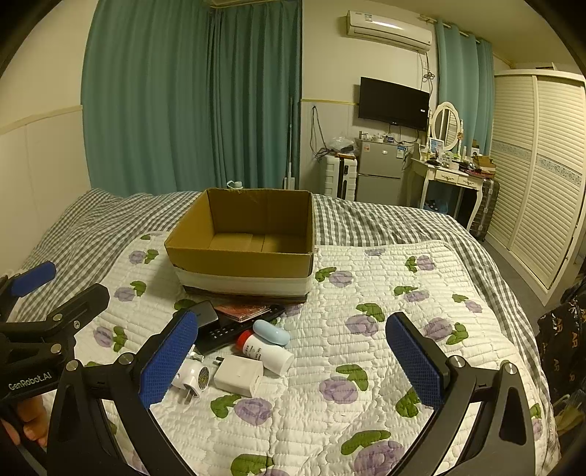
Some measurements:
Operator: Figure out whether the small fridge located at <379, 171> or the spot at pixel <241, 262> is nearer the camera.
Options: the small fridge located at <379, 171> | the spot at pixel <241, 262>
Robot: the spot at pixel <241, 262>
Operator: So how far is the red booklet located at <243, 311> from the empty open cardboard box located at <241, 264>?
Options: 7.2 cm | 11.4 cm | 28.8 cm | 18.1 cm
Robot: 7.2 cm
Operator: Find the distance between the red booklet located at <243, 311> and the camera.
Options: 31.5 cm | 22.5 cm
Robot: 31.5 cm
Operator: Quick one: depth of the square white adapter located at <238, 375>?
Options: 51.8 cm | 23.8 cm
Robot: 23.8 cm
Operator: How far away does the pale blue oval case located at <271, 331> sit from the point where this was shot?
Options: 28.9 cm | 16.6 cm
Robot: 28.9 cm
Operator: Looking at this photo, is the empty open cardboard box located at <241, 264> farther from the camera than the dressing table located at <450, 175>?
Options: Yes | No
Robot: No
